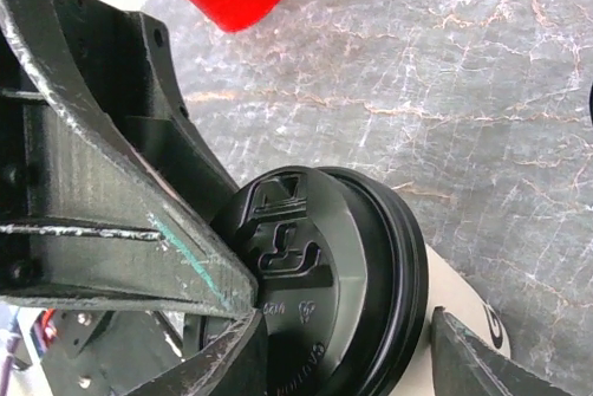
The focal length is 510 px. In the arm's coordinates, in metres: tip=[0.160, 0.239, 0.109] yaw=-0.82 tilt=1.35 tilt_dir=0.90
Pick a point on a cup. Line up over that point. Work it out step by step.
Cup: at (318, 227)
Going straight down, the gripper lands at: (350, 322)
Gap right in the image ≈ -0.002 m
Gap up in the image ≈ 0.025 m
Image right, in the arm's axes = (cos(yaw), sin(yaw)) = (cos(-0.82), sin(-0.82)) = (0.682, -0.731)
Image up, in the arm's axes = (-sin(yaw), cos(yaw)) = (0.731, 0.682)
Move = gap right × image right + gap up × image up = -0.002 × (0.682, -0.731) + 0.025 × (0.731, 0.682) = (0.017, 0.019) m
New position = tip + move = (0.160, 0.239) + (0.017, 0.019) = (0.177, 0.258) m
Distance to move = √(0.017² + 0.019²) = 0.025 m
Already lined up (within 0.02 m)? 0.025 ≥ 0.02, so no
